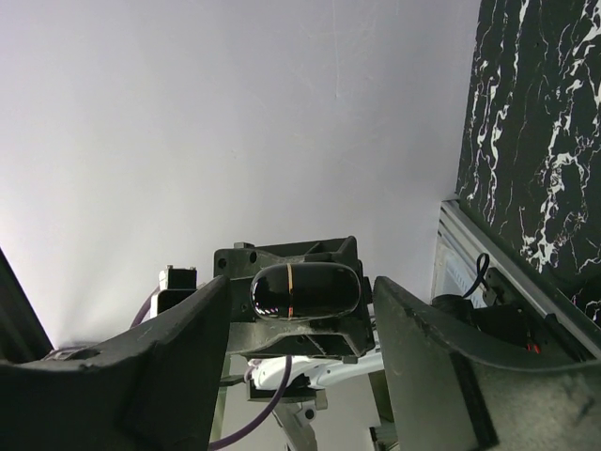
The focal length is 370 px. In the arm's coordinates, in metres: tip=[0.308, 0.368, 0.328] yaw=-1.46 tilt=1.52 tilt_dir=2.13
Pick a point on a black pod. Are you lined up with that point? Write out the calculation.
Black pod: pixel (288, 291)
Where the gripper would land if lowered vertically: (299, 277)
Error right in the picture ≈ 0.006 m (measured in the arm's xy plane; from this camera angle, the point appears left of the landing spot)
Error up in the picture ≈ 0.011 m (measured in the arm's xy plane; from this camera angle, the point appears below the landing spot)
Picture right, in the arm's axes = (cos(yaw), sin(yaw)) = (cos(-1.46), sin(-1.46)) = (0.111, -0.994)
Picture up, in the arm's axes = (-sin(yaw), cos(yaw)) = (0.994, 0.111)
Move = error right × picture right + error up × picture up = 0.006 × (0.111, -0.994) + 0.011 × (0.994, 0.111) = (0.012, -0.005) m
New position = tip + move = (0.308, 0.368) + (0.012, -0.005) = (0.320, 0.363) m
Length of the move = √(0.012² + (-0.005)²) = 0.013 m
Lined up (within 0.02 m)? 0.013 < 0.02, so yes
